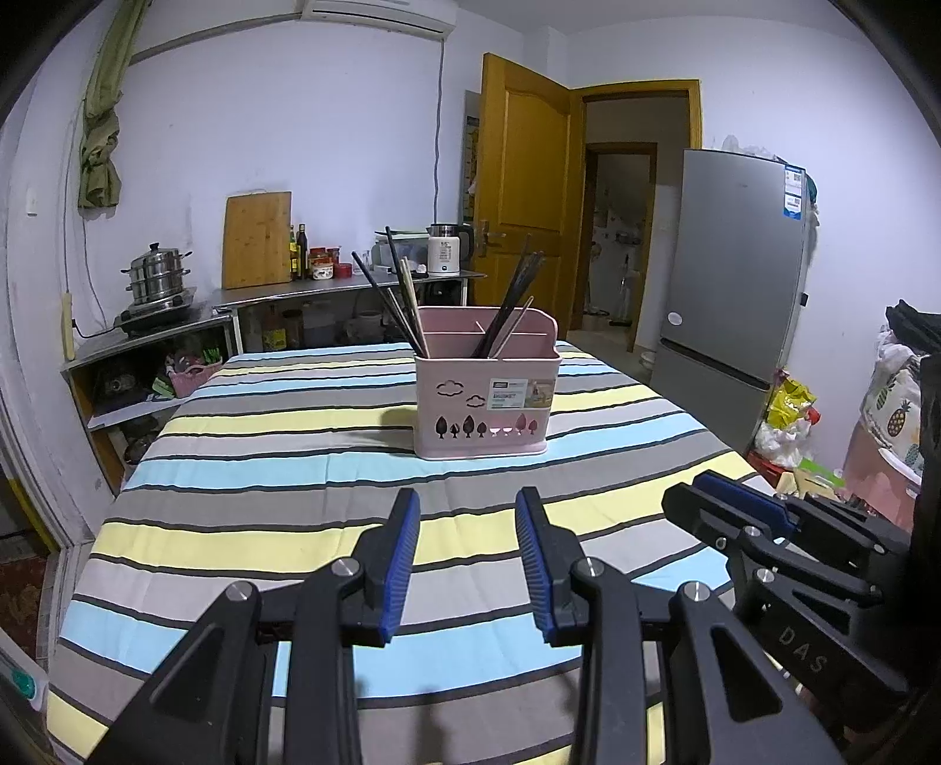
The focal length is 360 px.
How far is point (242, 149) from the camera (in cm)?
109.6
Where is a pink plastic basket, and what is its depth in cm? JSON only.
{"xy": [187, 381], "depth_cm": 101.0}
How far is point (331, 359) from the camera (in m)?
0.64
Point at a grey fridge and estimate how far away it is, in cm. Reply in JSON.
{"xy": [740, 264], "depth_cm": 88.3}
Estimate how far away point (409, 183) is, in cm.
164.2
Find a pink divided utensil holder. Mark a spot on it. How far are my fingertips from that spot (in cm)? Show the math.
Where the fingertips would meet: at (464, 498), depth ≈ 13.1 cm
Pink divided utensil holder: at (478, 407), depth ≈ 35.9 cm
Ahead = object depth − fingertip depth = 35.9 − 13.1 = 22.8 cm
Right of the fingertips ≈ 1.3 cm
Down from the fingertips ≈ -3.2 cm
Straight-line distance = √(ahead² + right² + down²) = √(22.8² + 1.3² + (-3.2)²) = 23.1 cm
